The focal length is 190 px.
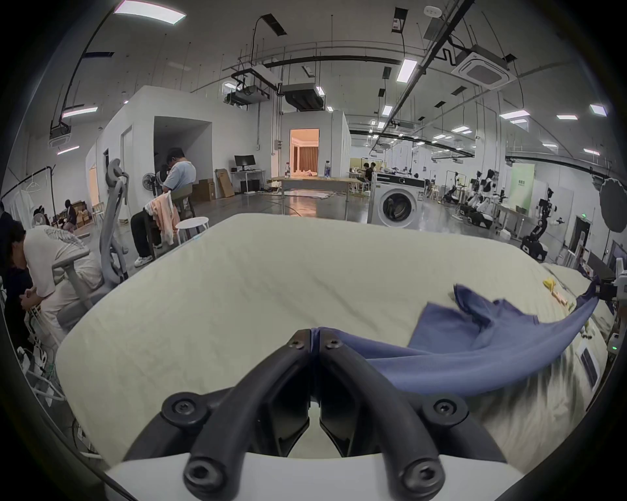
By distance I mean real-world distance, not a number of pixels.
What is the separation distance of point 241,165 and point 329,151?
312.5cm

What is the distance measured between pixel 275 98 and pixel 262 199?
4.01 m

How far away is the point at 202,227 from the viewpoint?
1.32 metres

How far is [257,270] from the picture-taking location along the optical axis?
0.50 metres

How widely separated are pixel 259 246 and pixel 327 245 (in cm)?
24.5

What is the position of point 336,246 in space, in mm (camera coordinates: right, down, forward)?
(82, -15, 670)

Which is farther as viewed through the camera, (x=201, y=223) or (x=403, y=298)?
(x=201, y=223)

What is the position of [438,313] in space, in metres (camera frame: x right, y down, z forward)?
(0.287, 0.145, 0.348)

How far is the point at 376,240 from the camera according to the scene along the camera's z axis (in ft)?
2.45

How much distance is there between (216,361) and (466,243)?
114.8 cm

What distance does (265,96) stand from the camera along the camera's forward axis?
180.47 inches

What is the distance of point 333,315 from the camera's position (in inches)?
14.15

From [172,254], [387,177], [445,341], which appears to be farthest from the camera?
[387,177]

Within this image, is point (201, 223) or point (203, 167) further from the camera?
point (203, 167)

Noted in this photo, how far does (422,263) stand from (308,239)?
435 mm

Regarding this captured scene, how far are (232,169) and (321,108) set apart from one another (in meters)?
3.82

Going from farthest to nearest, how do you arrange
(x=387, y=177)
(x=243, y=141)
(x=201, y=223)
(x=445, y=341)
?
1. (x=243, y=141)
2. (x=387, y=177)
3. (x=201, y=223)
4. (x=445, y=341)

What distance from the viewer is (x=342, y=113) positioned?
17.695ft

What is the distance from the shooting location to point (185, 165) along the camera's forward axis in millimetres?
1461

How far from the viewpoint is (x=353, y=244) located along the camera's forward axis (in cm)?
69.2

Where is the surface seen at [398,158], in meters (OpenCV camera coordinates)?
(3.516, -3.853, 6.566)

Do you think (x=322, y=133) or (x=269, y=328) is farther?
(x=322, y=133)

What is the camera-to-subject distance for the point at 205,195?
456.9 centimetres
